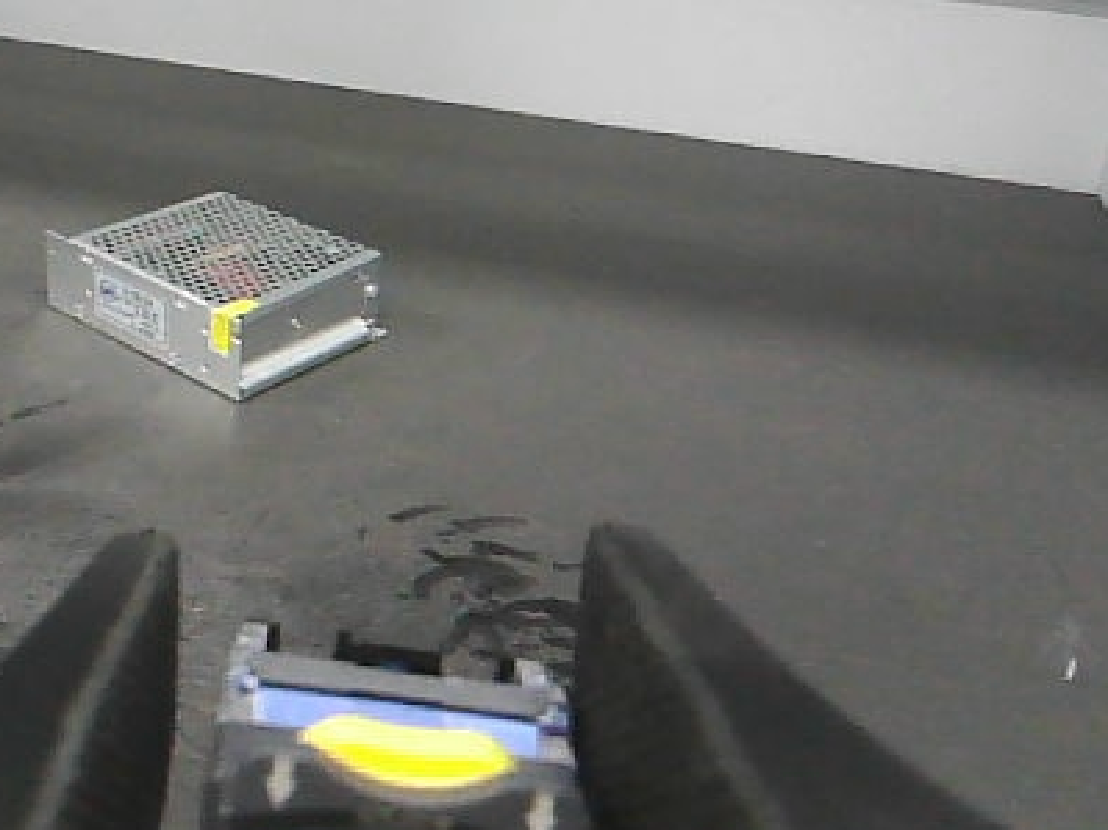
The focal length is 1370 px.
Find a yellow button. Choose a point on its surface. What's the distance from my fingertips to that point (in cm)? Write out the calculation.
Where the fingertips would meet: pixel (368, 633), depth ≈ 12.0 cm
Yellow button: pixel (401, 756), depth ≈ 10.5 cm
Forward = object depth - fingertip depth = 10.5 - 12.0 = -1.5 cm
Right of the fingertips ≈ 0.3 cm
Down from the fingertips ≈ 0.6 cm
Distance = √(forward² + right² + down²) = √((-1.5)² + 0.3² + 0.6²) = 1.6 cm
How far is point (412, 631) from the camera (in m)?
0.45
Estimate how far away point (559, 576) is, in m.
0.48
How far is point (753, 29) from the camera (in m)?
0.92
